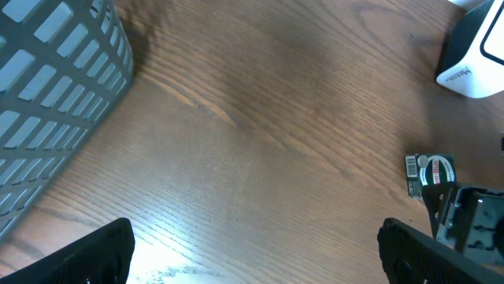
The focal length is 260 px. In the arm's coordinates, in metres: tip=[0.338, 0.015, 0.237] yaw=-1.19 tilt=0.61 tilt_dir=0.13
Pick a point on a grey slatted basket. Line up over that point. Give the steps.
Grey slatted basket: pixel (67, 54)
Spot straight below the gripper: (219, 193)
Error right in the image ≈ -0.115 m
Error up in the image ≈ 0.102 m
Image right, in the arm's axes = (cos(yaw), sin(yaw)) = (cos(-1.19), sin(-1.19)) = (0.372, -0.928)
Image up, in the arm's axes = (-sin(yaw), cos(yaw)) = (0.928, 0.372)
Move = error right × image right + error up × image up = -0.115 × (0.372, -0.928) + 0.102 × (0.928, 0.372) = (0.052, 0.145) m
Target = tip + move = (0.338, 0.015) + (0.052, 0.145) = (0.390, 0.160) m
Length of the move = √(0.052² + 0.145²) = 0.154 m
Lined up before the move (within 0.02 m)? 0.154 ≥ 0.02, so no
